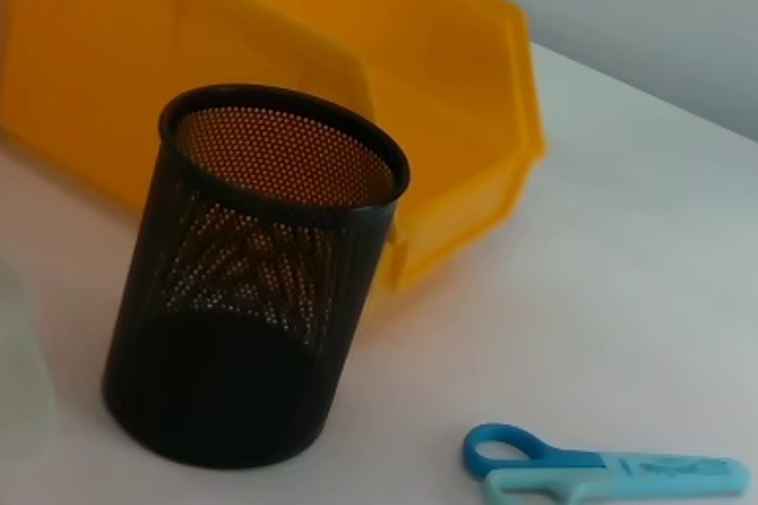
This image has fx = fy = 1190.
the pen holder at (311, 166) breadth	2.9 in
